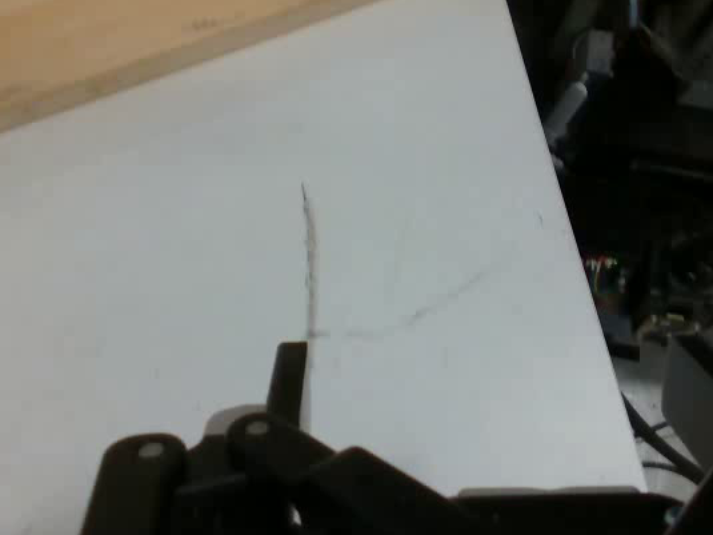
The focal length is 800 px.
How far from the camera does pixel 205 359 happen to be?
0.324 meters

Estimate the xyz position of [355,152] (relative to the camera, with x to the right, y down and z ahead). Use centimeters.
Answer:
(-0.1, -5.2, 36.2)

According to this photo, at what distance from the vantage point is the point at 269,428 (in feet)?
0.445

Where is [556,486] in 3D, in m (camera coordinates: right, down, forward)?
(0.078, 0.086, 0.318)

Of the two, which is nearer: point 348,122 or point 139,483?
point 139,483

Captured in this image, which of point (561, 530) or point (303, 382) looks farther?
point (303, 382)

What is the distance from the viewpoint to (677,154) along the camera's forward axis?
720 millimetres

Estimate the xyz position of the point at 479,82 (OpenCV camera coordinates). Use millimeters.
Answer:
(58, -87, 380)

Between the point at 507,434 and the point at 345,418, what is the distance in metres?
0.065

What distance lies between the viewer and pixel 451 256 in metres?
0.348

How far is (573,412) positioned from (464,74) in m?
0.163

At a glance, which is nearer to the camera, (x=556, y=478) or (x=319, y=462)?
(x=319, y=462)

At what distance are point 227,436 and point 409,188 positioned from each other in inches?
9.32

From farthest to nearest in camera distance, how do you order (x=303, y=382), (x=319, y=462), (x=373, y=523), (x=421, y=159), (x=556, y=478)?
(x=421, y=159) → (x=556, y=478) → (x=303, y=382) → (x=319, y=462) → (x=373, y=523)

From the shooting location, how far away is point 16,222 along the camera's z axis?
1.111ft

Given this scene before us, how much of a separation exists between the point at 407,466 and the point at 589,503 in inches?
8.06

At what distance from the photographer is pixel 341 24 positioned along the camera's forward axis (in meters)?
0.385

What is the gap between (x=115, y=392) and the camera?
31.7 centimetres

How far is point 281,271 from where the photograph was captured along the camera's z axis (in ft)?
1.114

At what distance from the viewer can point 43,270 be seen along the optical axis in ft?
1.089

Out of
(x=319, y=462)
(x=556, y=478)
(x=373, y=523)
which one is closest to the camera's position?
(x=373, y=523)

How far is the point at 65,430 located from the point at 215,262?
0.288 ft

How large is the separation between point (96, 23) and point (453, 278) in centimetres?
19.7
